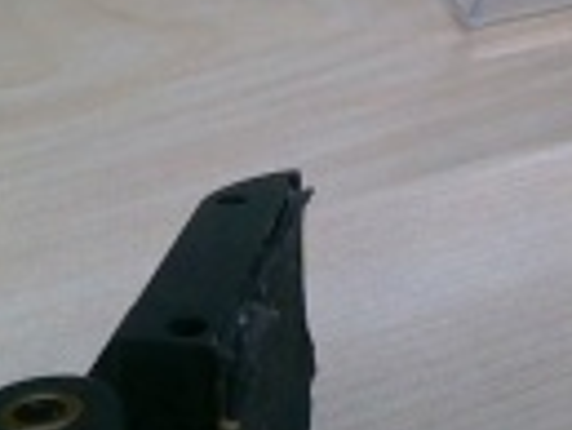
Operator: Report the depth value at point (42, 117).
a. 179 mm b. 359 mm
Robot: a
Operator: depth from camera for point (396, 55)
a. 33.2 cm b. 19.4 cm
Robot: b
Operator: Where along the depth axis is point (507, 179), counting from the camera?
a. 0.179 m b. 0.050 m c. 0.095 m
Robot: a
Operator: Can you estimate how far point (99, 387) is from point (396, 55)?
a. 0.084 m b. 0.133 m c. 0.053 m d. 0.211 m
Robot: b
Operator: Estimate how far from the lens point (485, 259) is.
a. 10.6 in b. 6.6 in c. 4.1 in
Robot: b
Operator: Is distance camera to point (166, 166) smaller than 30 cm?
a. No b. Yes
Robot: b
